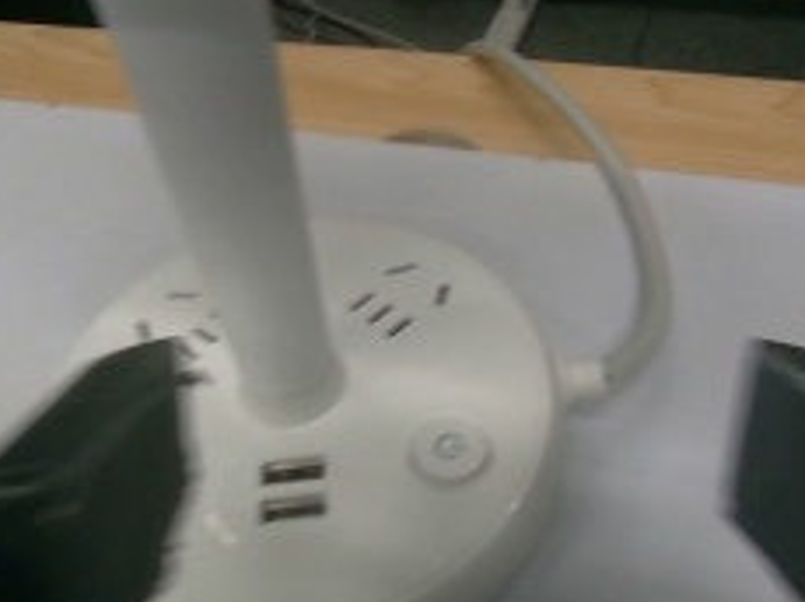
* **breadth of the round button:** 16 mm
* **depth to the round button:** 156 mm
